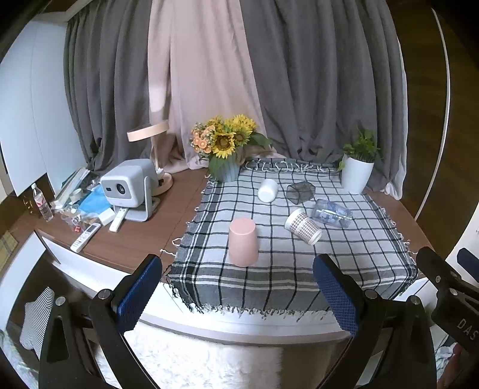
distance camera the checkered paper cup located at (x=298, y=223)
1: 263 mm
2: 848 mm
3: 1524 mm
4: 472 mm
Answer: 4
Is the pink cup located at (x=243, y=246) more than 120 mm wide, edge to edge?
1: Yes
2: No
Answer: 2
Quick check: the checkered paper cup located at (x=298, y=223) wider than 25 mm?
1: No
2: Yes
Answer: 2
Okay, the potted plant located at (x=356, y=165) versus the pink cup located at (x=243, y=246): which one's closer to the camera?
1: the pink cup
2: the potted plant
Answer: 1
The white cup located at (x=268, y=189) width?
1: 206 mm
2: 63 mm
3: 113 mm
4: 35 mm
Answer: 2
